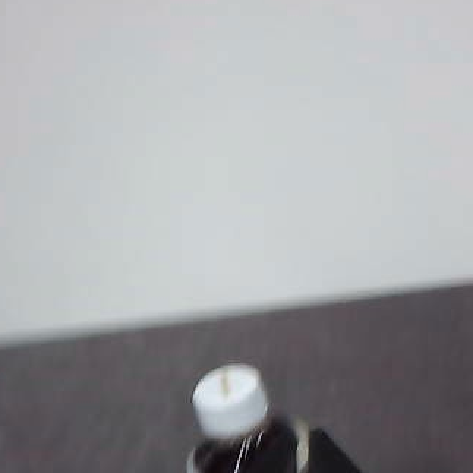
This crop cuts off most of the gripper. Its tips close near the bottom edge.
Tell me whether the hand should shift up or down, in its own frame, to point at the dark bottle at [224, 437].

Down

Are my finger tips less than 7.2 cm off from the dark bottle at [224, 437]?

No

